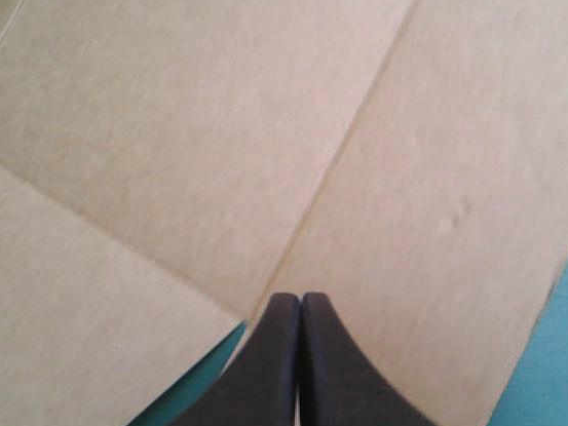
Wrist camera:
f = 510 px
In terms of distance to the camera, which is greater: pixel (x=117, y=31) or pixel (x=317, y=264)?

pixel (x=117, y=31)

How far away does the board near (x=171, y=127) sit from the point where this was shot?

approx. 24.6 cm

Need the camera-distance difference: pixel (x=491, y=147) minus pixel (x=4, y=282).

approx. -3.6 cm

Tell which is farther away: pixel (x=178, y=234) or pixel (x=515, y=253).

pixel (x=178, y=234)

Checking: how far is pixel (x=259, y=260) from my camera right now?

approx. 22.4 cm

